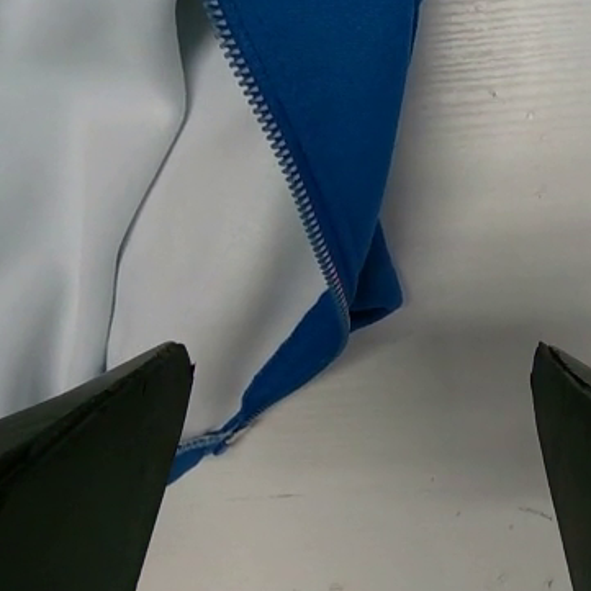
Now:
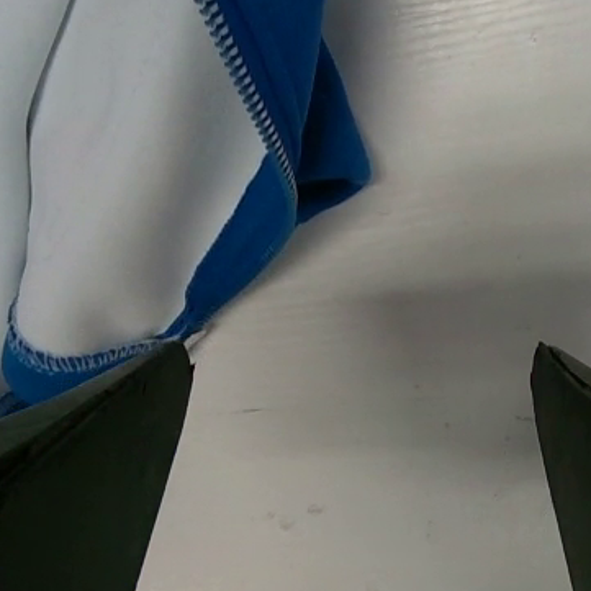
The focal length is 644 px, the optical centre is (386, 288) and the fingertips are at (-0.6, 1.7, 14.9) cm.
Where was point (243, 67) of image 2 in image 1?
[311, 213]
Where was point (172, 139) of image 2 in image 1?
[253, 281]
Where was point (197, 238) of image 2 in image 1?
[259, 354]
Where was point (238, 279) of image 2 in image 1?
[288, 384]
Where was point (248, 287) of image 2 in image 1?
[296, 391]
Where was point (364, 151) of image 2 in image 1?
[399, 285]
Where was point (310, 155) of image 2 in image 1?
[360, 293]
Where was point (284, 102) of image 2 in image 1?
[344, 248]
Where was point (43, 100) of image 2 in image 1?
[132, 237]
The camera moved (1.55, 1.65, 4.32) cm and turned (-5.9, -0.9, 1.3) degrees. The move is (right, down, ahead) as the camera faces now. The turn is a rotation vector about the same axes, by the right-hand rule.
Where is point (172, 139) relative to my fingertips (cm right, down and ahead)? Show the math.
In image 1: (253, 281)
Lens distortion: small
With the camera's turn undone = (253, 281) rotated by (5.9, 0.9, -1.3) degrees = (262, 217)
Disparity in x = 262 - 172 = 90 px
Pixels from centre = 262 - 386 = -124 px
Depth = (focal length * move right - pixels from centre * move ahead) / disparity = (644 * 1.55 - (-124) * 4.32) / 90 = (998.2 - (-535.68)) / 90 = 1533.88 / 90 = 17.0 cm
Right of the camera = (x - centre x) * depth / focal length = (172 - 386) * 17.0 / 644 = -5.6 cm
Down from the camera = (y - centre y) * depth / focal length = (139 - 288) * 17.0 / 644 = -3.9 cm
Offset = (right, down, depth) - fingertips = (-5.6, -3.9, 17.0) - (-0.6, 1.7, 14.9) = (-5.0, -5.6, 2.1) cm
Would the fingertips close on that exact spot? no
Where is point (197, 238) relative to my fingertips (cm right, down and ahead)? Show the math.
In image 1: (259, 354)
Lens distortion: small
With the camera's turn undone = (259, 354) rotated by (5.9, 0.9, -1.3) degrees = (271, 290)
Disparity in x = 271 - 197 = 74 px
Pixels from centre = 271 - 386 = -115 px
Depth = (focal length * move right - pixels from centre * move ahead) / disparity = (644 * 1.55 - (-115) * 4.32) / 74 = (998.2 - (-496.8)) / 74 = 1495 / 74 = 20.2 cm
Right of the camera = (x - centre x) * depth / focal length = (197 - 386) * 20.2 / 644 = -5.9 cm
Down from the camera = (y - centre y) * depth / focal length = (238 - 288) * 20.2 / 644 = -1.6 cm
Offset = (right, down, depth) - fingertips = (-5.9, -1.6, 20.2) - (-0.6, 1.7, 14.9) = (-5.3, -3.3, 5.3) cm
Would the fingertips close on that exact spot? no
